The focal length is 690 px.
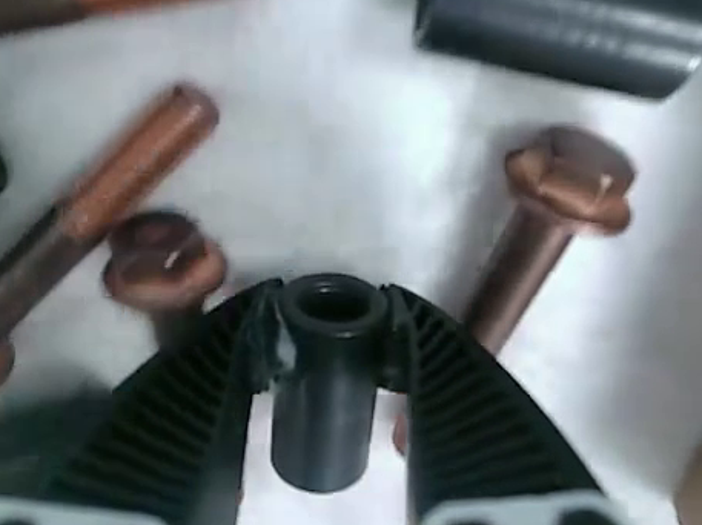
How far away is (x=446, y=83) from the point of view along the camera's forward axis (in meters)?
0.12

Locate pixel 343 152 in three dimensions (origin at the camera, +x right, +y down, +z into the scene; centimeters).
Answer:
(-0.1, -2.0, 12.7)

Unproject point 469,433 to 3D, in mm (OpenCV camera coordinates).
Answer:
(16, 24, 98)

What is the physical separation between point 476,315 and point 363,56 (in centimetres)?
5.4

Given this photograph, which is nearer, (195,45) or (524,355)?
(195,45)

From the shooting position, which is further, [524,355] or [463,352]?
[524,355]

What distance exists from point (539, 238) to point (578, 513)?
0.05m

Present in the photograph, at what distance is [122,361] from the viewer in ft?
0.51

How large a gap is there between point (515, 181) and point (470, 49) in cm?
2.5

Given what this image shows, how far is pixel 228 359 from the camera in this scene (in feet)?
0.38

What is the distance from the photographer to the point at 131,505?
86mm

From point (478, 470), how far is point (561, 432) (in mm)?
14

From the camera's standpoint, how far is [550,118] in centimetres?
12.2

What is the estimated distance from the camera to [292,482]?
13.6 centimetres

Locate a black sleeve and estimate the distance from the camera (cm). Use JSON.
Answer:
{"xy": [327, 392], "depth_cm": 12.3}

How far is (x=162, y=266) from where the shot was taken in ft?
0.42

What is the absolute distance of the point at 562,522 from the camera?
0.08 metres
